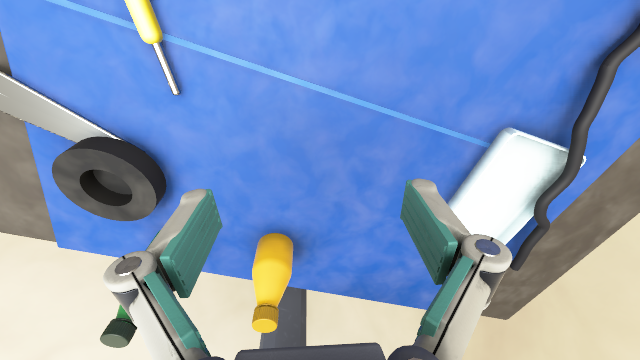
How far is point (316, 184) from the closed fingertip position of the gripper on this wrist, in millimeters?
221

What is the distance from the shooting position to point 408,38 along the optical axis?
26.6cm

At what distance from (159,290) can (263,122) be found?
25.0 cm

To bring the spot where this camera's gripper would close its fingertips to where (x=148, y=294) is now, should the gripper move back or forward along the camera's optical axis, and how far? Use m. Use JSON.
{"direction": "back", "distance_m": 0.057}

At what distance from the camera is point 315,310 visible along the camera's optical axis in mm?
1467

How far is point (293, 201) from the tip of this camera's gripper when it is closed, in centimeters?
23.8

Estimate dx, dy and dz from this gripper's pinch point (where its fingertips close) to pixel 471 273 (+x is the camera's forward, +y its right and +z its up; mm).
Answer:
(-54, 53, -18)

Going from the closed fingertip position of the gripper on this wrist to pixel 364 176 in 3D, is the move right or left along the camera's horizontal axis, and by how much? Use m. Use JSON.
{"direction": "right", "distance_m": 0.065}

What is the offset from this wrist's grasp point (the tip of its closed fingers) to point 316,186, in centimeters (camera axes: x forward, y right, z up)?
(22.3, 0.0, 0.3)

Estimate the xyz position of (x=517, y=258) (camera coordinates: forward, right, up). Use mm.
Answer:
(421, 321, -127)

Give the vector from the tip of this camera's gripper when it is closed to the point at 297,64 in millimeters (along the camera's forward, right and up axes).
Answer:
(139, -19, 134)

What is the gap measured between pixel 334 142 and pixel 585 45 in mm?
286

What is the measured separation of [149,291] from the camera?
0.080 metres

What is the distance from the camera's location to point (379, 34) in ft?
0.864

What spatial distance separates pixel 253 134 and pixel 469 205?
324 mm

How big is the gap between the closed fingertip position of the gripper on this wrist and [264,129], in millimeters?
200

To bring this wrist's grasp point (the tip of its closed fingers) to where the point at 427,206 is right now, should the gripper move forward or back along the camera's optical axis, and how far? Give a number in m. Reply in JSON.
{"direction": "back", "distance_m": 0.025}

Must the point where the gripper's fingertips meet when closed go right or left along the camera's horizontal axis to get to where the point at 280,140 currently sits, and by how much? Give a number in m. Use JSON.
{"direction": "left", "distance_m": 0.044}

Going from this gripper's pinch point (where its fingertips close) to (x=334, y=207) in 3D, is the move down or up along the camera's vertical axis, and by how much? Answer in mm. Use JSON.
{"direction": "down", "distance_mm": 28}

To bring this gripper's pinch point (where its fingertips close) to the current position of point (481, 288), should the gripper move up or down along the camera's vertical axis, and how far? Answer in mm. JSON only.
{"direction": "down", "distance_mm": 24}
